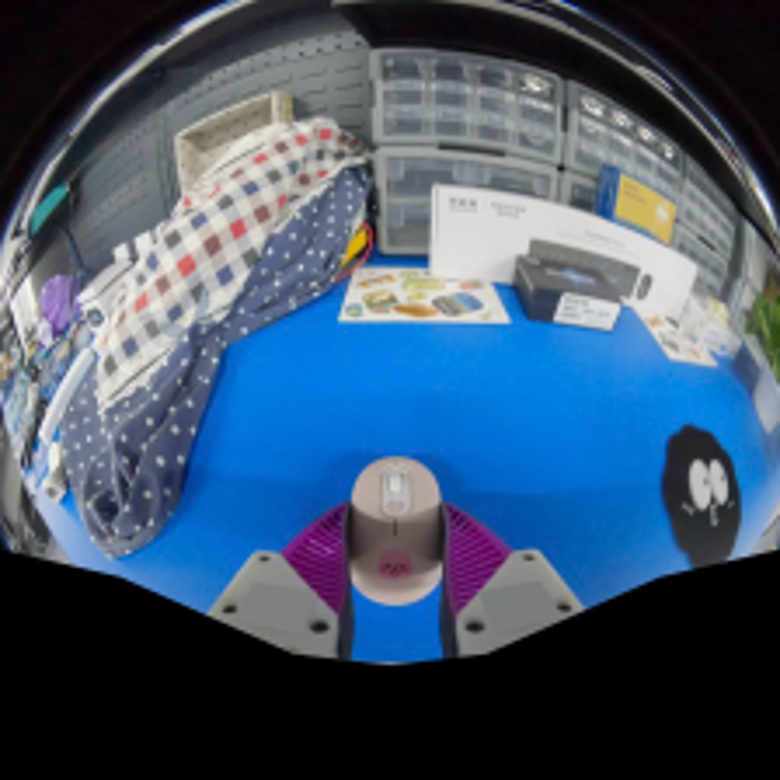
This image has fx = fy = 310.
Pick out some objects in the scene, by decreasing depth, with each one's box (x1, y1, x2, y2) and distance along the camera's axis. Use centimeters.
- sticker sheet: [338, 268, 508, 324]; 40.4 cm
- white product box: [428, 185, 696, 320]; 37.2 cm
- clear plastic drawer organizer: [373, 146, 561, 254]; 37.1 cm
- clear plastic drawer organizer: [561, 171, 599, 212]; 33.4 cm
- black box: [515, 254, 620, 331]; 32.5 cm
- checkered cloth: [98, 118, 366, 414]; 26.2 cm
- purple object: [442, 505, 512, 616]; 10.4 cm
- purple object: [282, 505, 352, 613]; 10.1 cm

